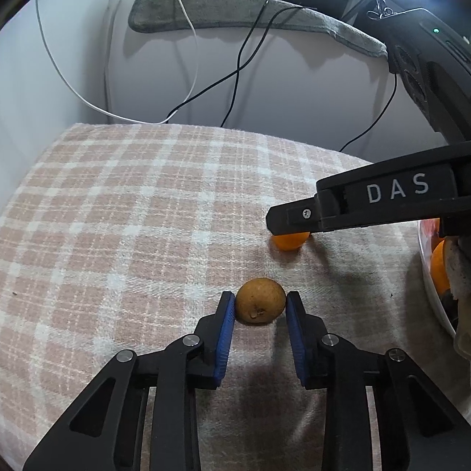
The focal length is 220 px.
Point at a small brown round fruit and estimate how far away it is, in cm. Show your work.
Pixel: (260, 301)
Edge pixels: (235, 300), (285, 300)
Span in pixels = 285 - 235 = 50 px
True span ~ 2.7 cm
Distance from the camera = focal length * true span / span in pixels = 220 * 2.7 / 50 = 11.9 cm
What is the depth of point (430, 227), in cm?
19.2
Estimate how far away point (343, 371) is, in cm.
6.1
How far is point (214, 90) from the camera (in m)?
0.316
